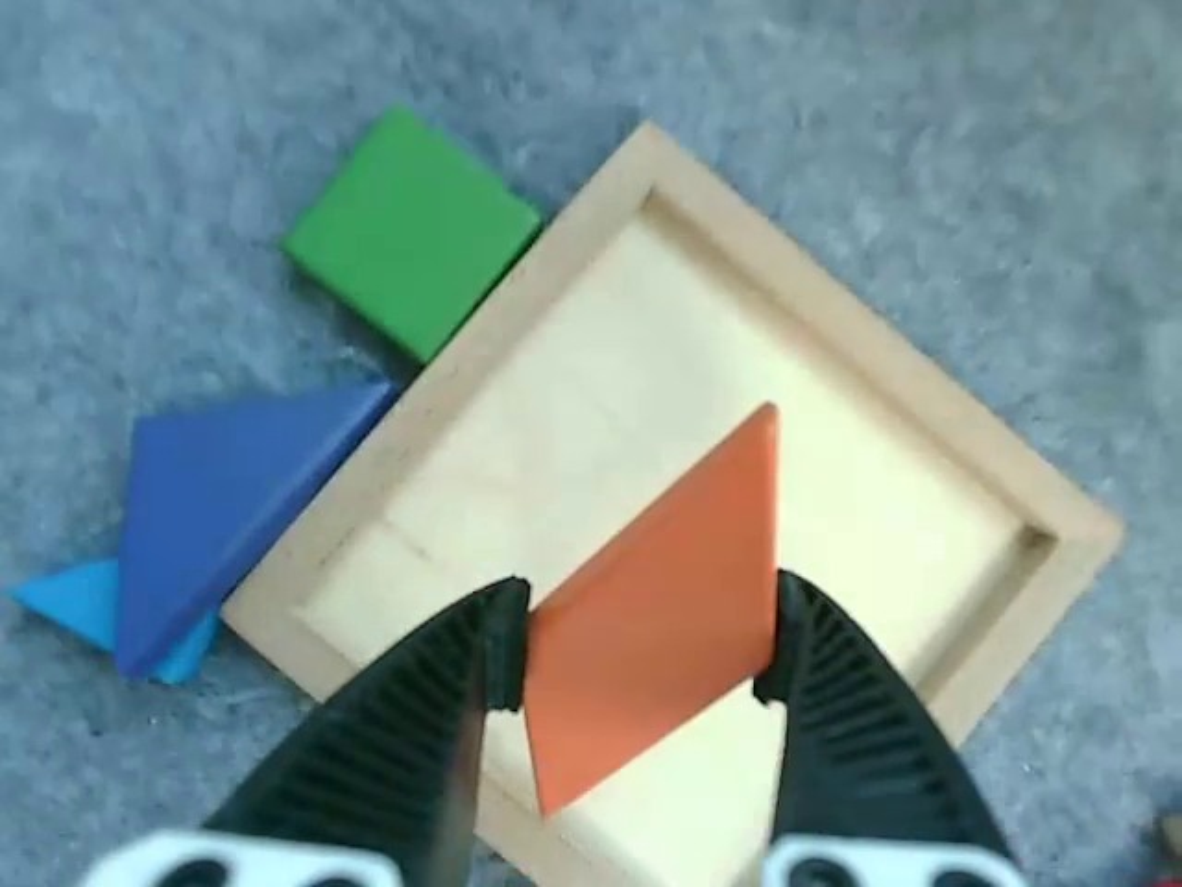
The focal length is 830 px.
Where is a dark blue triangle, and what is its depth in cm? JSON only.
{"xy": [224, 475], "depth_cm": 14.6}
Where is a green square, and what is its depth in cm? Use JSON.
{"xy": [416, 230], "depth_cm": 15.5}
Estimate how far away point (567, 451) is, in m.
0.162
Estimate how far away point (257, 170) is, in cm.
16.3
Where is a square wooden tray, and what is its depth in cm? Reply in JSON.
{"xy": [662, 313], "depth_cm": 16.4}
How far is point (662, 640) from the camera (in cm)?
11.4
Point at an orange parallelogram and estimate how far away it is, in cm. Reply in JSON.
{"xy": [658, 627], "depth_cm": 11.4}
